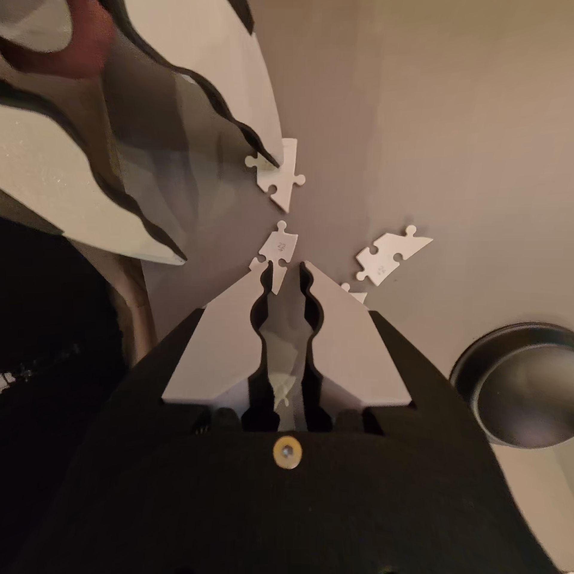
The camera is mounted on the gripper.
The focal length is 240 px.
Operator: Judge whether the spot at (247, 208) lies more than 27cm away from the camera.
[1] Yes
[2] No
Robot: 2
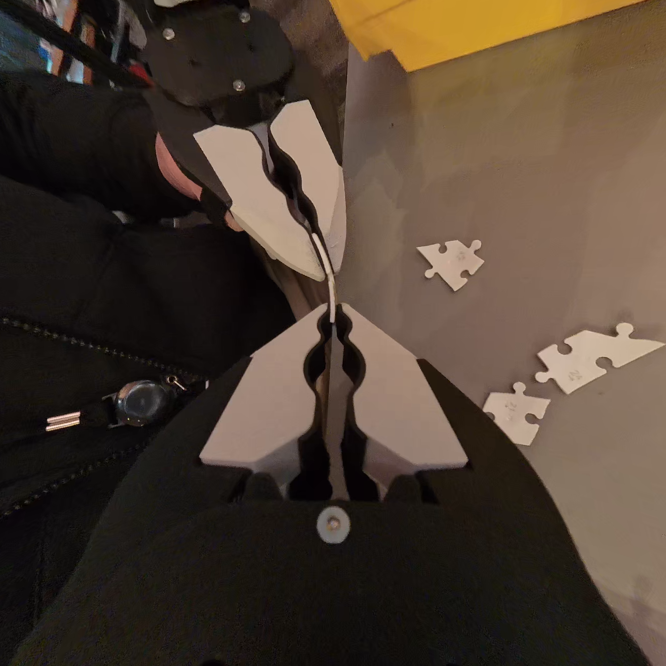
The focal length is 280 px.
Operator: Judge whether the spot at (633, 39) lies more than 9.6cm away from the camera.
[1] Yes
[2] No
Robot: 1
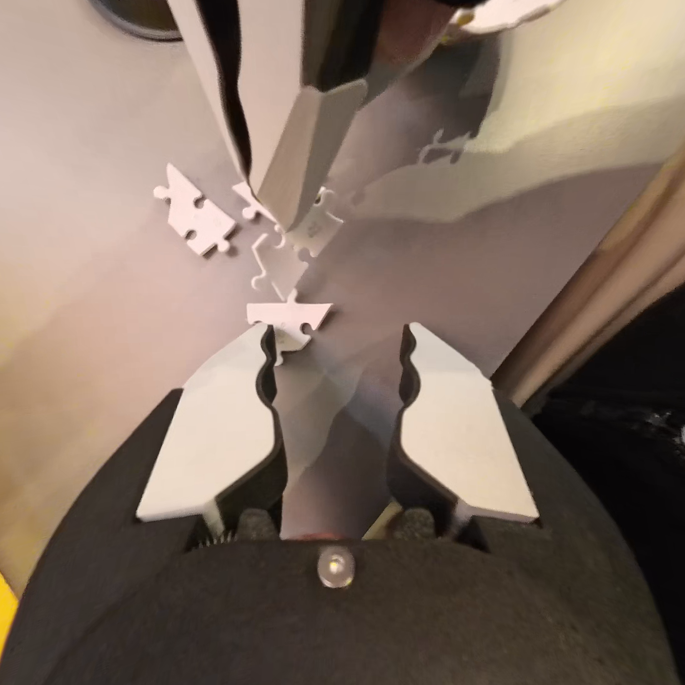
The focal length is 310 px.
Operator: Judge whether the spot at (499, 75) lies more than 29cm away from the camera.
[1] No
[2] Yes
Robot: 1
